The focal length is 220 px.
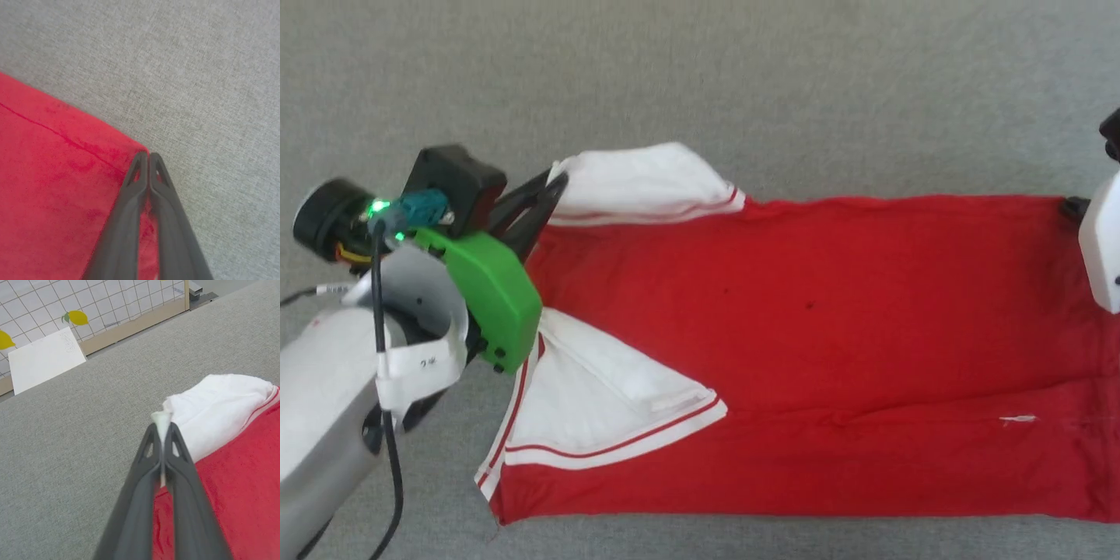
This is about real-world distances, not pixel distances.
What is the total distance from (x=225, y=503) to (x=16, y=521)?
0.198m

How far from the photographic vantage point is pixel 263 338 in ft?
0.871

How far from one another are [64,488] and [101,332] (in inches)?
28.45

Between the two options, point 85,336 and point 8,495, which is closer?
point 8,495

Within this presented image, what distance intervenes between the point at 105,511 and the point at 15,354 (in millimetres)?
722

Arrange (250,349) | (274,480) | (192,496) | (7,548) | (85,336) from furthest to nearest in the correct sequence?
(85,336)
(250,349)
(7,548)
(274,480)
(192,496)

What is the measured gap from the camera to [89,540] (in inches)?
7.57

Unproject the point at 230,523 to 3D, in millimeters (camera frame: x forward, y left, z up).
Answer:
(171, -74, -84)

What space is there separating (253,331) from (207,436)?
0.712 ft

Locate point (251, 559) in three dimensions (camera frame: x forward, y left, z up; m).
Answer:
(0.157, -0.084, -0.106)

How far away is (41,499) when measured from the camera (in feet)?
0.726

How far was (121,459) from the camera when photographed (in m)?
0.222

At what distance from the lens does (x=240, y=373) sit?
244mm

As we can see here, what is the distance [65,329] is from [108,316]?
160 millimetres

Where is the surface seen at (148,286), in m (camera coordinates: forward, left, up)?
(0.759, -0.031, 0.480)

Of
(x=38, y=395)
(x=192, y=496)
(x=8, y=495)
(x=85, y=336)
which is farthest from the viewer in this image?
(x=85, y=336)

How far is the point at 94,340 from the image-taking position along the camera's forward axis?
0.831 m

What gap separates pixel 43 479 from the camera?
0.232m

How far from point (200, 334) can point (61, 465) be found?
248 mm

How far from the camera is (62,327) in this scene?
74.7 centimetres

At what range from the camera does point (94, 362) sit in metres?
0.328

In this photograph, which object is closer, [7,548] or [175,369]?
[7,548]

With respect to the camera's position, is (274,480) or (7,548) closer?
(274,480)
